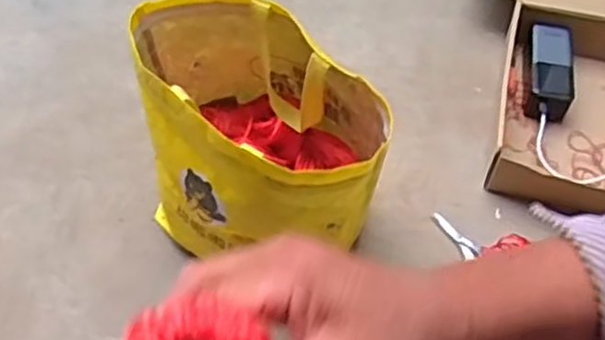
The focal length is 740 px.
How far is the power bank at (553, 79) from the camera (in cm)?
98.8
